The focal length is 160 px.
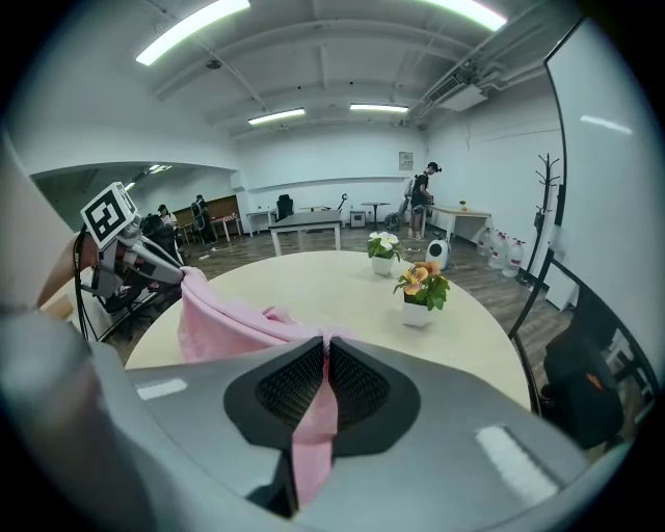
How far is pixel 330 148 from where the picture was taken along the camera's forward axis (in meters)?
3.848

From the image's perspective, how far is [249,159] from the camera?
3.982 meters

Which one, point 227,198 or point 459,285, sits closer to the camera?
point 459,285

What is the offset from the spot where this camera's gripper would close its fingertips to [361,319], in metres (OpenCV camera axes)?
(0.082, 0.087, 0.252)

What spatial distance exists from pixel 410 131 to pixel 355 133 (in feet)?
5.377

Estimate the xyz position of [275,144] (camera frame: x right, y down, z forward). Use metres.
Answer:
(-1.560, -3.365, 3.819)

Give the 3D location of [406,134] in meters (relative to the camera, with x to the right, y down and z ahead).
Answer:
(2.214, -3.639, 3.528)

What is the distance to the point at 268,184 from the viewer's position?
4322 millimetres

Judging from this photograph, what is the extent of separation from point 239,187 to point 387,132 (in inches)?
182.40

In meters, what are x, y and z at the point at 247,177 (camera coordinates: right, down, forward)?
(-2.535, -2.598, 4.213)

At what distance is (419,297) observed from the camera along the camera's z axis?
10.68 inches

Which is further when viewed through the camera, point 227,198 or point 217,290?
point 227,198

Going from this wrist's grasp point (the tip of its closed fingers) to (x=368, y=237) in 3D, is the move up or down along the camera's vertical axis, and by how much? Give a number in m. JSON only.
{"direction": "up", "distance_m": 0.608}

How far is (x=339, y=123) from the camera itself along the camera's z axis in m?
3.528

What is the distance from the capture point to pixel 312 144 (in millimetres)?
3827

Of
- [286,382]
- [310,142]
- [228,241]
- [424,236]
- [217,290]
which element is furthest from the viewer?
[228,241]

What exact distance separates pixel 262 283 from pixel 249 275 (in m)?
0.100

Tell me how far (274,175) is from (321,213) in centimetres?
316.5

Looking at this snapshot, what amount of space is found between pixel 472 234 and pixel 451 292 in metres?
3.483

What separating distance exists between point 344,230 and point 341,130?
285.3 cm

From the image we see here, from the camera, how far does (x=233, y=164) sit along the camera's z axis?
3672 millimetres

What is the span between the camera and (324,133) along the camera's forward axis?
12.048ft

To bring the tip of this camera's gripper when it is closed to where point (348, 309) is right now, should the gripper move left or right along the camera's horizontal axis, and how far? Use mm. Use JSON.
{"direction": "right", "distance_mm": 56}

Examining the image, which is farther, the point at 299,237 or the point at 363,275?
the point at 299,237

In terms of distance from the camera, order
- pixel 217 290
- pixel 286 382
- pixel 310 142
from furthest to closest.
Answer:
pixel 310 142
pixel 217 290
pixel 286 382

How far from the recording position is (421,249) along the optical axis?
8.638ft

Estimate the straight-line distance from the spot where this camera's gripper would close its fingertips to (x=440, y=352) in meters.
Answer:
0.291
